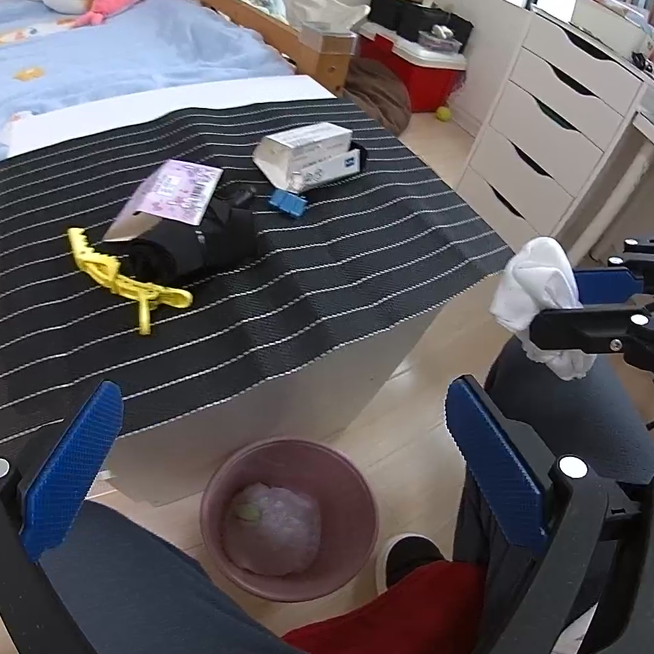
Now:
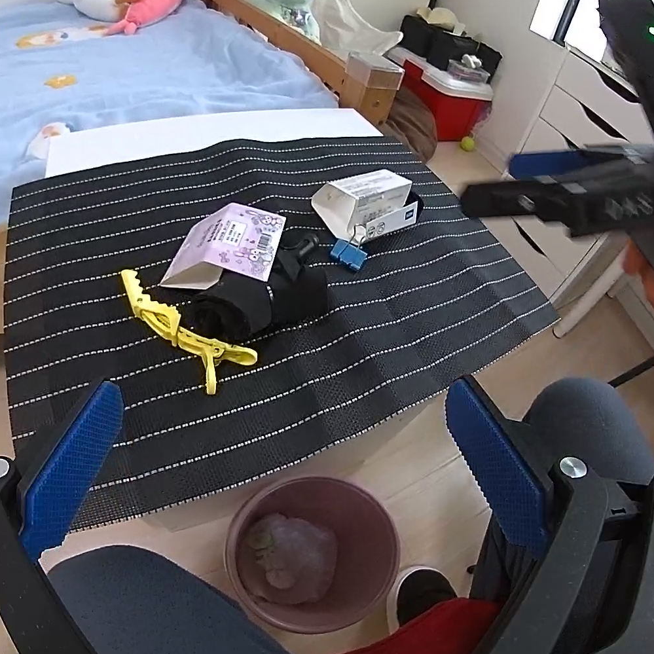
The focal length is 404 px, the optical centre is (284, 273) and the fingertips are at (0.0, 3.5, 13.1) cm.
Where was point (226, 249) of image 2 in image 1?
[160, 199]
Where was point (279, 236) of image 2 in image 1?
[213, 185]
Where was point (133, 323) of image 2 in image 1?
[79, 276]
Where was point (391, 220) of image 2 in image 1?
[329, 167]
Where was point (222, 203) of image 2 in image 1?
[163, 162]
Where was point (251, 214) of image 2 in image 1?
[187, 168]
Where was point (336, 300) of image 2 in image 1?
[271, 244]
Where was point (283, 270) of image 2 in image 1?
[216, 217]
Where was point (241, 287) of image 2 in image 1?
[171, 231]
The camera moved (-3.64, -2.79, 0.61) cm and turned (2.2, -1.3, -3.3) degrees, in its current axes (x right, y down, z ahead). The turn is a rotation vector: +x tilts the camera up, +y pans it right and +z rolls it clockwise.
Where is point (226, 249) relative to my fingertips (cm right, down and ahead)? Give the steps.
Same point in image 1: (160, 199)
Lens distortion: too large to triangulate
Depth: about 24.8 cm
Right of the camera = (x - centre x) * depth / focal length = (226 - 284) * 24.8 / 404 = -3.6 cm
Down from the camera = (y - centre y) * depth / focal length = (249 - 273) * 24.8 / 404 = -1.5 cm
Offset = (right, down, depth) - fingertips = (-3.6, -1.5, 24.8) - (0.0, 3.5, 13.1) = (-3.6, -5.0, 11.7) cm
Would the fingertips close on that exact spot? no
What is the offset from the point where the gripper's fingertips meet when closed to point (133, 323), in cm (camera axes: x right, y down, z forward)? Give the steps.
Same point in image 1: (79, 276)
Lens distortion: too large to triangulate
Depth: about 24.3 cm
Right of the camera: about -9.6 cm
Down from the camera: about 3.2 cm
Offset = (right, down, depth) - fingertips = (-9.6, 3.2, 24.3) - (0.0, 3.5, 13.1) = (-9.6, -0.3, 11.2) cm
Would the fingertips close on that exact spot? no
